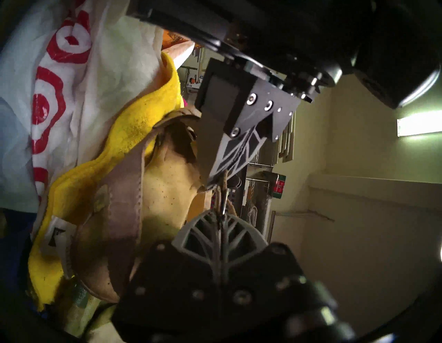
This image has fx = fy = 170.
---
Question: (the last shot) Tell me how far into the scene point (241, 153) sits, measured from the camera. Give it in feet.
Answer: 0.4 ft

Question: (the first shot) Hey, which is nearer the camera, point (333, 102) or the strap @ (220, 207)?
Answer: the strap @ (220, 207)

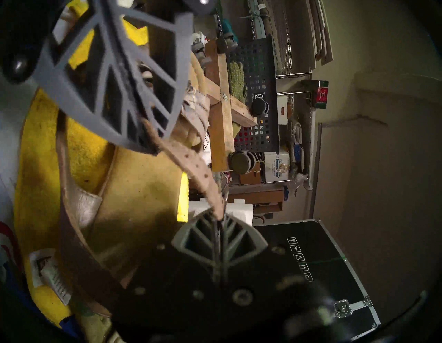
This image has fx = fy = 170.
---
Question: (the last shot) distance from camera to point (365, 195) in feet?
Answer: 7.7 ft

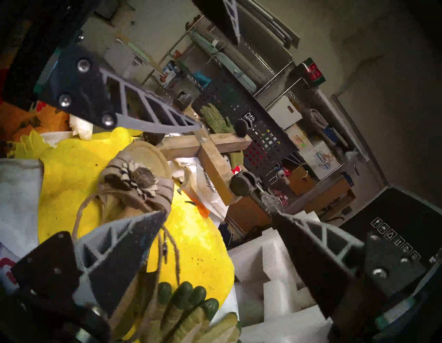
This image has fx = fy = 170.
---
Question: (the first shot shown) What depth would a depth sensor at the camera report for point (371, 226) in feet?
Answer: 5.7 ft

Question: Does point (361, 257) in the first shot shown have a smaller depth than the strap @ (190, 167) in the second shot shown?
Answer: nope

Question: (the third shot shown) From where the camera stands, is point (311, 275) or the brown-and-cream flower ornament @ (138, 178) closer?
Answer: point (311, 275)

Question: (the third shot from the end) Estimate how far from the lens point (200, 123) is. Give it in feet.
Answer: 0.4 ft

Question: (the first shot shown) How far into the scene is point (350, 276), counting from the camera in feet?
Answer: 6.0 ft

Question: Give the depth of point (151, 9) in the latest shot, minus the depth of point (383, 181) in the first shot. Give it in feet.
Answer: 2.3 ft

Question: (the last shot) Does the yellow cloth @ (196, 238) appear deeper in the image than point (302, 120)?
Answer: nope

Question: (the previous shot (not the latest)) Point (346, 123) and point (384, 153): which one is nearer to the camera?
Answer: point (384, 153)

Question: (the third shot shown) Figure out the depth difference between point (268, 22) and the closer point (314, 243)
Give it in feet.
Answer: 5.1 ft

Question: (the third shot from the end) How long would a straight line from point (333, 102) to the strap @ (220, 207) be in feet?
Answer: 11.6 ft

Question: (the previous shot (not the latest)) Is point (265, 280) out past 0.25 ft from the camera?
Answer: nope

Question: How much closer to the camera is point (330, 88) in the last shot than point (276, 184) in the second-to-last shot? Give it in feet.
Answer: 2.1 ft

